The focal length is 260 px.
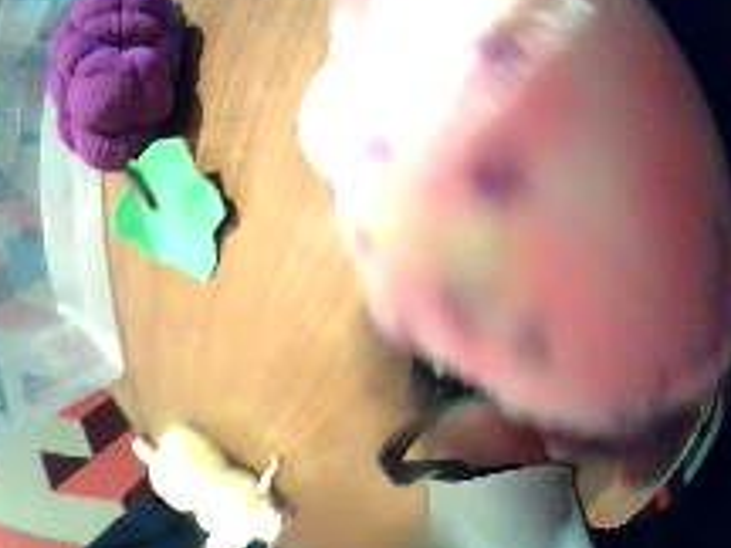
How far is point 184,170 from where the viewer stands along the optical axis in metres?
0.08

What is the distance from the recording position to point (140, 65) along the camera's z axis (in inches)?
2.21

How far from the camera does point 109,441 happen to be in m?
0.72

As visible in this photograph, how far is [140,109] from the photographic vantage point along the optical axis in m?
0.07

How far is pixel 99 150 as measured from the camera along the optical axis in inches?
2.58

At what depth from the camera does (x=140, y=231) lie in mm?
102
